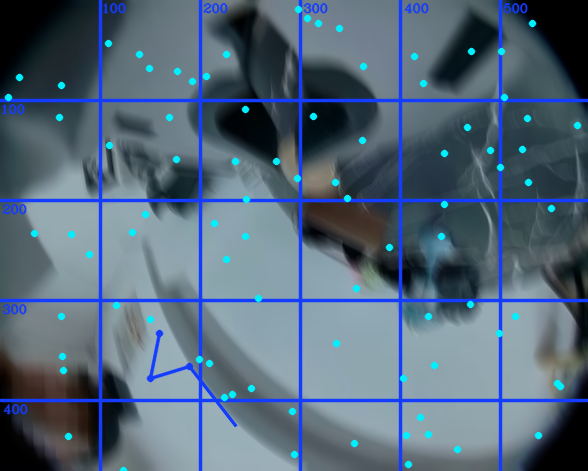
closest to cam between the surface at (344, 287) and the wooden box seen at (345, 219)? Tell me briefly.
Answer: The nearer one is the wooden box seen at (345, 219).
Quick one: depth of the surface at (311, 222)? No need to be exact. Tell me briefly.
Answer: 13 inches or so.
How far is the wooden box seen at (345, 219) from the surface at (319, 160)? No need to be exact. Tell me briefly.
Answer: Roughly 9 inches in a straight line.
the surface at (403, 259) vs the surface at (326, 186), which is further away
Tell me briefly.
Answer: The surface at (403, 259), it's more distant.
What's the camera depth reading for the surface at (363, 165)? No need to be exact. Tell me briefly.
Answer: It's 9 inches away.
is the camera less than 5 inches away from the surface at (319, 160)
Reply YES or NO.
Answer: YES.
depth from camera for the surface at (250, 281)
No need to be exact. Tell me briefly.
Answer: 27 inches or so.
